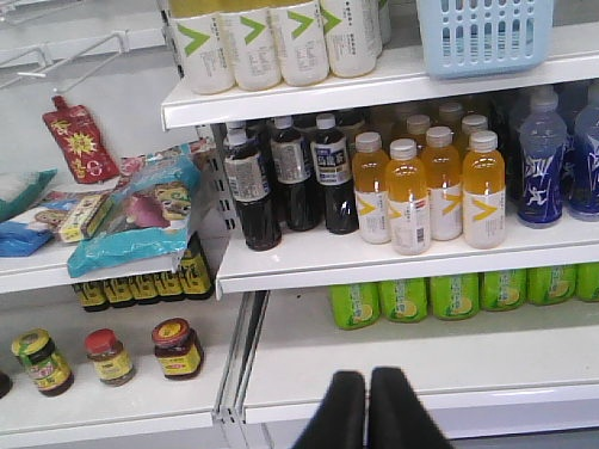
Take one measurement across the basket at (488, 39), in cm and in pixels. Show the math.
Actual size: about 15.5 cm
Endpoints: (421, 39), (548, 39)
Size in pixels = 548 - 421 = 127 px
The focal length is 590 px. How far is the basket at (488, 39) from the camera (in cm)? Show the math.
Depth = focal length * actual size / size in pixels = 590 * 15.5 / 127 = 72.0 cm
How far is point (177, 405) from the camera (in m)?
1.12
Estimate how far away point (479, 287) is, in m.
1.21
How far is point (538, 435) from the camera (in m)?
1.16
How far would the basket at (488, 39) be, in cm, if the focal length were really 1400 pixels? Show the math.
Depth = focal length * actual size / size in pixels = 1400 * 15.5 / 127 = 170.9 cm
